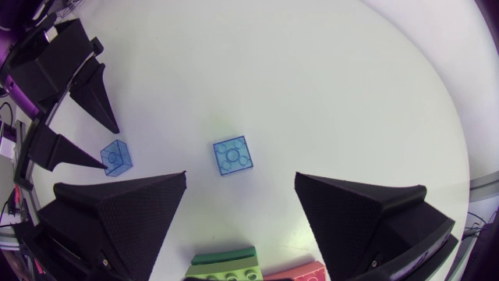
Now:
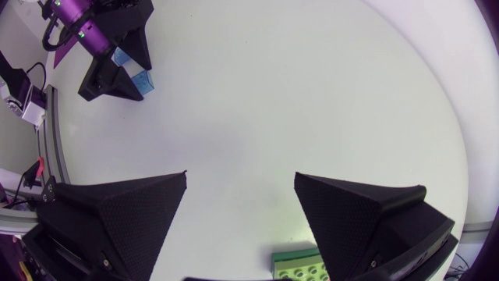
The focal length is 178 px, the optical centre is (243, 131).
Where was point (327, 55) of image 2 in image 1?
[242, 25]
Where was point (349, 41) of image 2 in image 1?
[272, 6]
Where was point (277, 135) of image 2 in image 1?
[179, 119]
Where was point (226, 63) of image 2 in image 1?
[136, 62]
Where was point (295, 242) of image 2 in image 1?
[221, 242]
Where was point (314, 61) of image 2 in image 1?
[225, 34]
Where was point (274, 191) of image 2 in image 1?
hidden
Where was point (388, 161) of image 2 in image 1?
[341, 124]
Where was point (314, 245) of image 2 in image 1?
[248, 245]
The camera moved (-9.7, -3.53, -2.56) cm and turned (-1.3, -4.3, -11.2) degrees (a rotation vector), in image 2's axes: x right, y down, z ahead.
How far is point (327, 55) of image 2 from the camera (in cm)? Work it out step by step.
Match in image 1: (242, 25)
Lens distortion: too large to triangulate
Depth by eye ~ 26.2 cm
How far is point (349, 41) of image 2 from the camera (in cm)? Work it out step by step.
Match in image 1: (272, 6)
Lens distortion: too large to triangulate
Depth by eye ~ 27.6 cm
